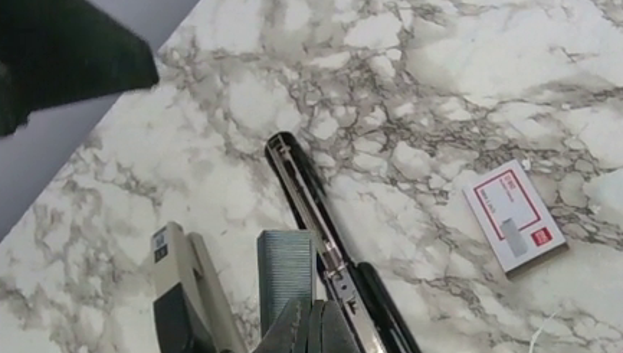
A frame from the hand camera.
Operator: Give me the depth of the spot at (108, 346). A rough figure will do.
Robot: 510 mm
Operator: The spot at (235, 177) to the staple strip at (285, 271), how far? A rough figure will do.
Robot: 394 mm
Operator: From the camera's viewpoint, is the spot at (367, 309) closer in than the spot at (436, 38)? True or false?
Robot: true
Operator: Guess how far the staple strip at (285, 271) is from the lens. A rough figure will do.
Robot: 147 mm
